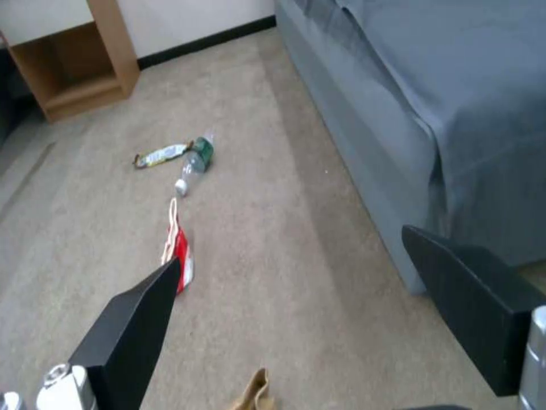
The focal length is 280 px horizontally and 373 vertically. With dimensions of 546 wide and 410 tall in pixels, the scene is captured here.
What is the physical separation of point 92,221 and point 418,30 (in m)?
0.844

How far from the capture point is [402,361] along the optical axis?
1.388ft

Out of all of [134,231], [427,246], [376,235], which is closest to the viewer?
[427,246]

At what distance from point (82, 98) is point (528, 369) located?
160.3cm

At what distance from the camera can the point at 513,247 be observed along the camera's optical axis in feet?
1.110

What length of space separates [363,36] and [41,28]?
4.392 feet

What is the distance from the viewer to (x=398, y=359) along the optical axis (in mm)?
426

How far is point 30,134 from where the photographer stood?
1.268m

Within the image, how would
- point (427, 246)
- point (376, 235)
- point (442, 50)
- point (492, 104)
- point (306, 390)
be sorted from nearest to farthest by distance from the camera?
1. point (427, 246)
2. point (492, 104)
3. point (442, 50)
4. point (306, 390)
5. point (376, 235)

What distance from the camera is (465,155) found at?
271mm

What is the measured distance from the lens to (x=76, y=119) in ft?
4.176

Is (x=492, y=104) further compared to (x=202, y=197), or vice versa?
(x=202, y=197)

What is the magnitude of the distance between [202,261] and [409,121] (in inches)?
18.22

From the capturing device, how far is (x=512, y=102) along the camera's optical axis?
0.873 feet

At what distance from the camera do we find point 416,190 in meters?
0.341

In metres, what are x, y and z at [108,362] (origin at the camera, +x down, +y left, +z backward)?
(0.031, 0.043, -0.072)

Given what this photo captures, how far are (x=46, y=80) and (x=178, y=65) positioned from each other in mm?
606

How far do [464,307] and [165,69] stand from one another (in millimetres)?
1619

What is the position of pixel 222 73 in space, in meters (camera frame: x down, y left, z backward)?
(-0.449, 0.238, -1.293)

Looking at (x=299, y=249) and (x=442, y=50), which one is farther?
(x=299, y=249)

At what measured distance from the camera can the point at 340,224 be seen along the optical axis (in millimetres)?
612

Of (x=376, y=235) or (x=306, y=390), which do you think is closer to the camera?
(x=306, y=390)

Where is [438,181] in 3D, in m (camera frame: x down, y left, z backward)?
(-0.016, -0.172, -0.292)
